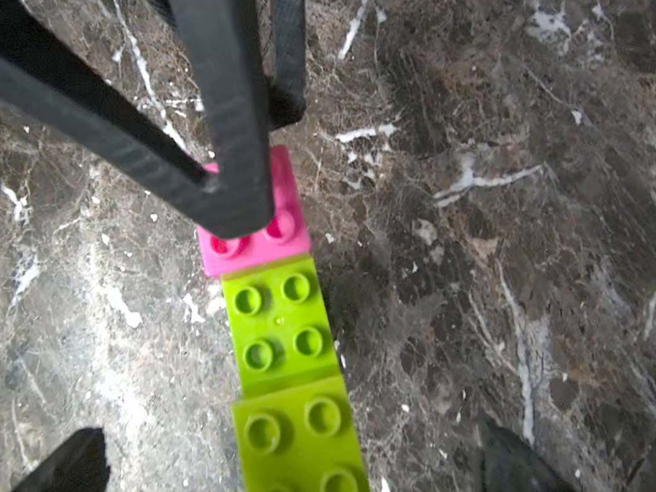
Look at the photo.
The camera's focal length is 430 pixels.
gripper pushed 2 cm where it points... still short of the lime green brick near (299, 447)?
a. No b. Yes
a
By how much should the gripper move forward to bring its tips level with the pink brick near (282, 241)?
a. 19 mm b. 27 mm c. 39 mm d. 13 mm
c
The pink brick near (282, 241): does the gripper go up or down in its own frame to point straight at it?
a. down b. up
b
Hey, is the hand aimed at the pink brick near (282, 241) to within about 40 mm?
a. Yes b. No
a
